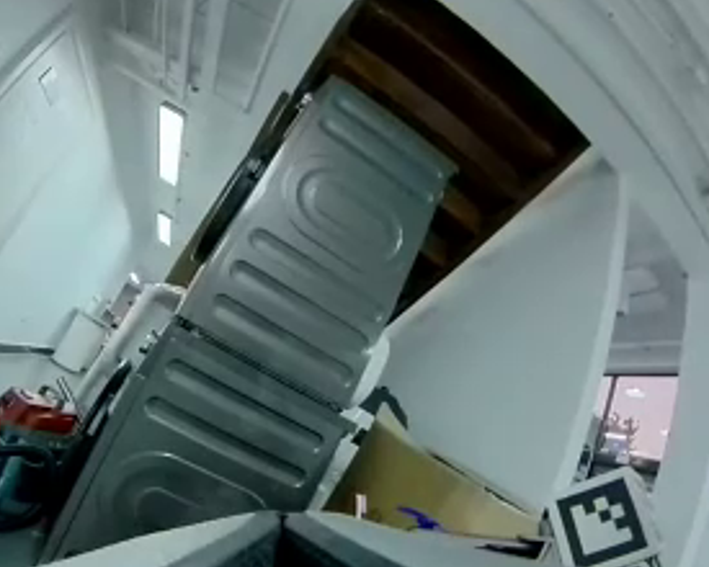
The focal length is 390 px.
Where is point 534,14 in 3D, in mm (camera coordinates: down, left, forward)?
(-1001, -698, 1297)

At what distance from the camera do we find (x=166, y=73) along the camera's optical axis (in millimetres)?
2247

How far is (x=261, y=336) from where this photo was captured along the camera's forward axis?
867 mm

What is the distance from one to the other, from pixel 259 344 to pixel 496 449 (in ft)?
3.700

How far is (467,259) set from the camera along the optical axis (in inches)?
89.32

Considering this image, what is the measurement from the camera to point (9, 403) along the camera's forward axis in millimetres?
924

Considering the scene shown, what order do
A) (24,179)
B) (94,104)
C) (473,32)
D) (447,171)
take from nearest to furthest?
(447,171)
(473,32)
(24,179)
(94,104)

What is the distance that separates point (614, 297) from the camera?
1510 mm

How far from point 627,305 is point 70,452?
576.9 cm

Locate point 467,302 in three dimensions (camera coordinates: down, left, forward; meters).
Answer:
(0.105, -0.652, 2.244)

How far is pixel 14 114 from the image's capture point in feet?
5.216

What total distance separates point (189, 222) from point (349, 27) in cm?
363.2

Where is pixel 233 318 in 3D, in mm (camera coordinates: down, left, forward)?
(77, 271, 842)

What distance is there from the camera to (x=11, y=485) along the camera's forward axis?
0.856 meters

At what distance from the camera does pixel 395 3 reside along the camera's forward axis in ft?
5.175

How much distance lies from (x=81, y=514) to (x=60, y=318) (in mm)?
4311

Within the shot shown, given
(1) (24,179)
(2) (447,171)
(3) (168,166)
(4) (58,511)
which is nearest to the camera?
(4) (58,511)

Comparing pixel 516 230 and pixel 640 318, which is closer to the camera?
pixel 516 230

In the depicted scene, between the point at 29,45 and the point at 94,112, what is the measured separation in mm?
1047

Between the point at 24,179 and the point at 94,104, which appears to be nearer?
the point at 24,179

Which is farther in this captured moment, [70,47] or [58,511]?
[70,47]

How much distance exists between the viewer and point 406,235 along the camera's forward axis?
1.105 m

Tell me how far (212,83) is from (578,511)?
2691 millimetres
